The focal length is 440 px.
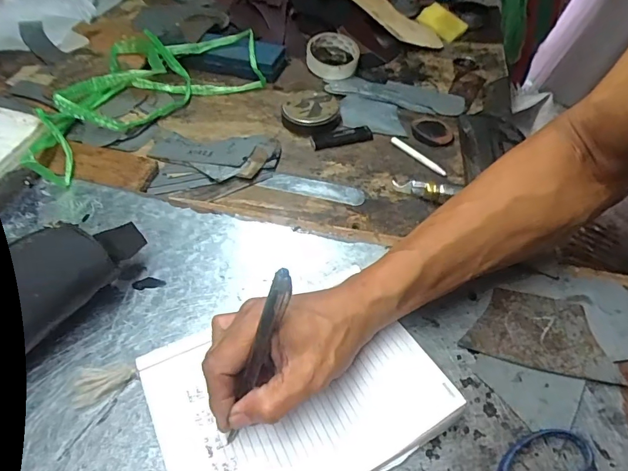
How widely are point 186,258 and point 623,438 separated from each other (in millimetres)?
370

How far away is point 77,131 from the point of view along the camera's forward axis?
0.561m

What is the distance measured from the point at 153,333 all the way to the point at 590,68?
1.943 m

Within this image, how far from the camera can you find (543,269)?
39.0 cm

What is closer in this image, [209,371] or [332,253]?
[209,371]

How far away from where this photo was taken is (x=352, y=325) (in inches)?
11.67

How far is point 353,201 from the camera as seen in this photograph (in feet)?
1.629

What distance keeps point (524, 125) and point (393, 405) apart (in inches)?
29.64

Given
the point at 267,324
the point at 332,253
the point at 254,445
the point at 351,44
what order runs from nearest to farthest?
the point at 267,324 → the point at 254,445 → the point at 332,253 → the point at 351,44

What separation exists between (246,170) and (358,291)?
26.2 centimetres

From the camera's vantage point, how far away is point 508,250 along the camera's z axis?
0.334 metres

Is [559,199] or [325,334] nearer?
[325,334]

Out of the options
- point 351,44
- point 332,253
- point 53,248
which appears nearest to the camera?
point 53,248

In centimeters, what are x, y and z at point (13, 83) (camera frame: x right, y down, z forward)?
(-42.1, -21.3, 61.1)

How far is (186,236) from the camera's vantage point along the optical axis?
42.8 centimetres

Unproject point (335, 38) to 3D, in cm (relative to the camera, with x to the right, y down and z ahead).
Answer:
(3.5, -32.4, 71.6)

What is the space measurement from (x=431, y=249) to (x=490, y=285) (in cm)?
9.8

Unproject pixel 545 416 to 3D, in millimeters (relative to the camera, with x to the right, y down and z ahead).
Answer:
(166, 129, 312)

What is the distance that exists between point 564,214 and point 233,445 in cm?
29.5

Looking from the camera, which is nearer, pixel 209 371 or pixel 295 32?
pixel 209 371

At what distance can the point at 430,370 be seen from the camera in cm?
32.1

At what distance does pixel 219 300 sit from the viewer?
379 mm

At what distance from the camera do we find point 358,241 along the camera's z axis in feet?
1.388
